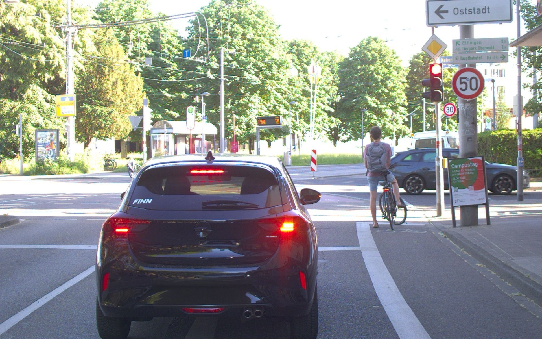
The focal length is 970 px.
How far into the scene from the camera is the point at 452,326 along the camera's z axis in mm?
8213

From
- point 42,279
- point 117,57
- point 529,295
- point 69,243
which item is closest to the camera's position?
point 529,295

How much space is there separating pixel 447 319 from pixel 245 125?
67.3 m

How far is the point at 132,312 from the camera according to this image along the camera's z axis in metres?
6.95

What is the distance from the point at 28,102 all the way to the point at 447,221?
44.8m

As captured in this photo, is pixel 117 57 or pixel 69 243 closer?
pixel 69 243

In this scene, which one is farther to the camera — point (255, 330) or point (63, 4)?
point (63, 4)

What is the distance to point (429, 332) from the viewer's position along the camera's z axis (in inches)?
317

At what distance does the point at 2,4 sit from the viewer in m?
56.0

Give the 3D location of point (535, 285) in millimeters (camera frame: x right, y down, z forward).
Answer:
(2697, 1199, 9796)

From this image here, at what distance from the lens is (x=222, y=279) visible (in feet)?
22.8

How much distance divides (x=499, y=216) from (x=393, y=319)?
1209 cm

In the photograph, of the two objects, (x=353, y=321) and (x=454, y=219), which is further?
(x=454, y=219)

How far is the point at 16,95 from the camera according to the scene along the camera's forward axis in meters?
60.8

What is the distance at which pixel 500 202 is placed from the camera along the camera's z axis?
2591 centimetres

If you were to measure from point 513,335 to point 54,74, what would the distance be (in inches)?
2116

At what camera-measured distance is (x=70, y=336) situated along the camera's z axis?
776 cm

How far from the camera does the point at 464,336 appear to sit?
789cm

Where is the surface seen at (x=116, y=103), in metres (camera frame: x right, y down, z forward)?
(-9.96, -4.08, 63.20)

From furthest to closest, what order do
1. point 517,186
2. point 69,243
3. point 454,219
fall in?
point 517,186 > point 454,219 > point 69,243

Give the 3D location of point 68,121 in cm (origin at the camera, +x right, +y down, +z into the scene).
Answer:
(-1278, -284, 6150)

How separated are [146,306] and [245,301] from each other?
72 centimetres

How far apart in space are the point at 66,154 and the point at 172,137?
22.0ft
